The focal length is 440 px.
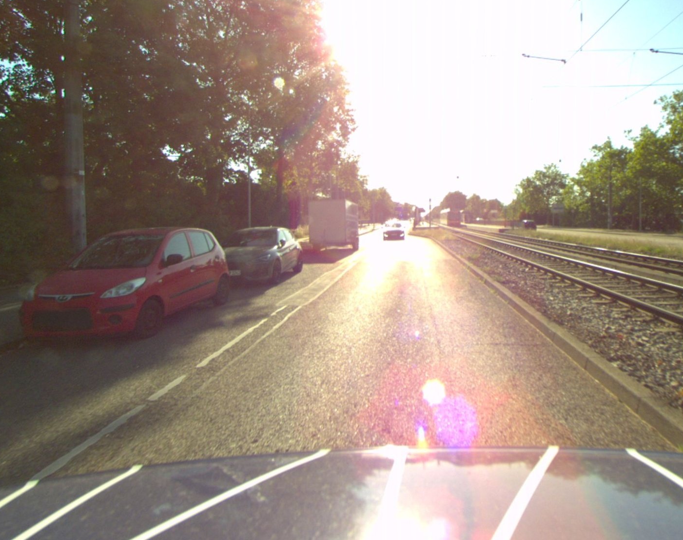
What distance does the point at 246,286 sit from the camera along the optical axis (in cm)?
1085

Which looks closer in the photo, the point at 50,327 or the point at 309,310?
the point at 50,327

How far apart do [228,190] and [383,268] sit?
54.1 feet

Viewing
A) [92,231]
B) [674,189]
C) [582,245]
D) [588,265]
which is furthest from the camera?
[674,189]

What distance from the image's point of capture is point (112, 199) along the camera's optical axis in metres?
18.5

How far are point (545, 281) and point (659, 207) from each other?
56.8m

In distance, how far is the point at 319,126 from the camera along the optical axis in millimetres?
37424

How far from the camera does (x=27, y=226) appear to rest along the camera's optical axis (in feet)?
38.9

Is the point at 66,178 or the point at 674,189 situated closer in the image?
the point at 66,178

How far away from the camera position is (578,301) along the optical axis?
806 centimetres

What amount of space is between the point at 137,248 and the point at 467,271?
8.88 metres

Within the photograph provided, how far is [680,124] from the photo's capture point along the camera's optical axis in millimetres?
34851

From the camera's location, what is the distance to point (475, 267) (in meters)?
13.5

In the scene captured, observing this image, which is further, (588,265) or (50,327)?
(588,265)

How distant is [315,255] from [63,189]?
11.0 meters

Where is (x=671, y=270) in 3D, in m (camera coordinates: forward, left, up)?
(12.10, -9.93, -0.07)

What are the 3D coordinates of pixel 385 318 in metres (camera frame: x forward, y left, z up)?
(7.64, -0.82, -0.82)

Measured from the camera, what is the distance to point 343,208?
884 inches

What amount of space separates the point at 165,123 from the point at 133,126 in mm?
1772

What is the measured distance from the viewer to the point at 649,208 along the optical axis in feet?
174

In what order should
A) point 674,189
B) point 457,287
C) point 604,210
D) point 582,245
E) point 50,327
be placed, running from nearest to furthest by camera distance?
point 50,327 < point 457,287 < point 582,245 < point 674,189 < point 604,210

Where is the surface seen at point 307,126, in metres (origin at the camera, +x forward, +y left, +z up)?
(29.33, 2.01, 9.54)

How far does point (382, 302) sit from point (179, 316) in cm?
369
